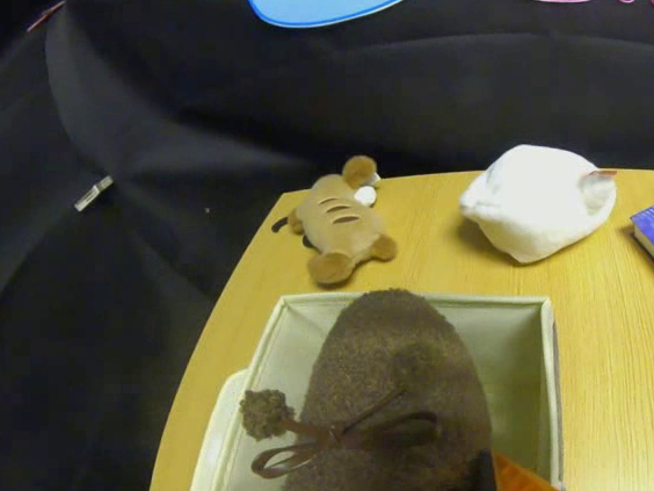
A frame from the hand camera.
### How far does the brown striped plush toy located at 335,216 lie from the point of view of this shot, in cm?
52.4 cm

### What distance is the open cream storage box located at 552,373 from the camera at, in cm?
16.0 cm

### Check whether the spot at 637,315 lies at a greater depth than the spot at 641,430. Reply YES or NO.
YES

